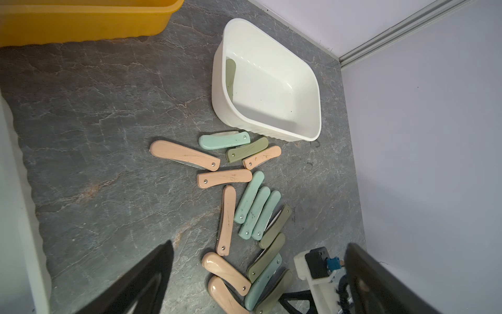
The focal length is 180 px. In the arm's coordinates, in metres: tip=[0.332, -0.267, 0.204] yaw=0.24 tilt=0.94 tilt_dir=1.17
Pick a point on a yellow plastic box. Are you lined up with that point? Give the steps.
Yellow plastic box: pixel (145, 14)
Spot straight below the gripper: (164, 222)
Gap right in the picture ≈ -0.058 m
Gap up in the picture ≈ 0.216 m
Picture right, in the arm's axes = (cos(yaw), sin(yaw)) = (cos(0.24), sin(0.24)) = (0.971, 0.238)
Picture up, in the arm's axes = (-sin(yaw), cos(yaw)) = (-0.238, 0.971)
Move = gap right × picture right + gap up × picture up = -0.058 × (0.971, 0.238) + 0.216 × (-0.238, 0.971) = (-0.108, 0.196) m
Target = tip + move = (0.332, -0.267) + (-0.108, 0.196) = (0.224, -0.071) m
Distance to move = √((-0.108)² + 0.196²) = 0.224 m
Lined up (within 0.02 m)? 0.224 ≥ 0.02, so no
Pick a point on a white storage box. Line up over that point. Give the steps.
White storage box: pixel (274, 108)
Spot straight below the gripper: (164, 222)
Gap right in the picture ≈ 0.204 m
Gap up in the picture ≈ 0.214 m
Picture right, in the arm's axes = (cos(yaw), sin(yaw)) = (cos(0.24), sin(0.24)) = (0.971, 0.238)
Picture up, in the arm's axes = (-sin(yaw), cos(yaw)) = (-0.238, 0.971)
Move = gap right × picture right + gap up × picture up = 0.204 × (0.971, 0.238) + 0.214 × (-0.238, 0.971) = (0.147, 0.256) m
Target = tip + move = (0.332, -0.267) + (0.147, 0.256) = (0.479, -0.011) m
Distance to move = √(0.147² + 0.256²) = 0.295 m
Lined up before moving (within 0.02 m)? 0.295 ≥ 0.02, so no
